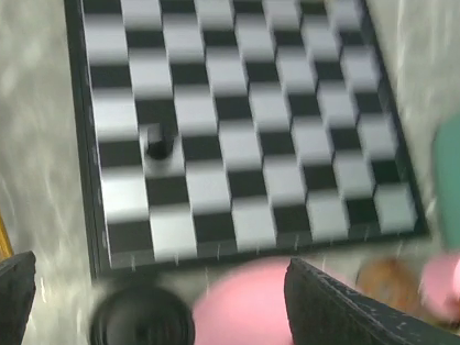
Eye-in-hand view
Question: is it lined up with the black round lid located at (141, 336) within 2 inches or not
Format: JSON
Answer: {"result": false}

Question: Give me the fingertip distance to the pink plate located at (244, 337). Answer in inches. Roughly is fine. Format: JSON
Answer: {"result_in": 9}

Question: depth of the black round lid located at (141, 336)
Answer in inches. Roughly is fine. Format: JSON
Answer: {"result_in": 10}

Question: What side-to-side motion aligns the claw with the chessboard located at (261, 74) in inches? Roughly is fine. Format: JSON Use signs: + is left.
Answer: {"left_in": -3}

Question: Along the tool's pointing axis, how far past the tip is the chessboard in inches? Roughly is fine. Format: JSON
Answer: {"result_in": 11}

